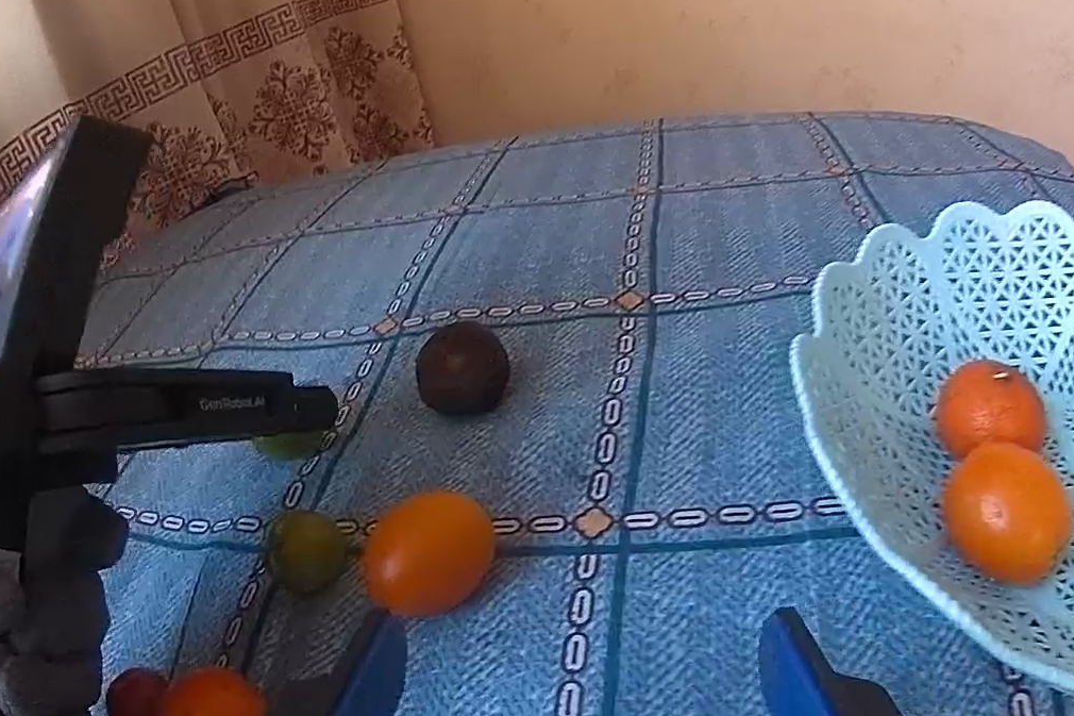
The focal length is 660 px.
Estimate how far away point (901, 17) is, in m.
0.787
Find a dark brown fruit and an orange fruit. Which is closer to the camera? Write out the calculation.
Dark brown fruit: at (463, 360), depth ≈ 26.1 cm
Orange fruit: at (1006, 499), depth ≈ 15.0 cm
Depths: 15.0 < 26.1
Answer: orange fruit
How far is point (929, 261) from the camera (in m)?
0.216
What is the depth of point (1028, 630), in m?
0.145
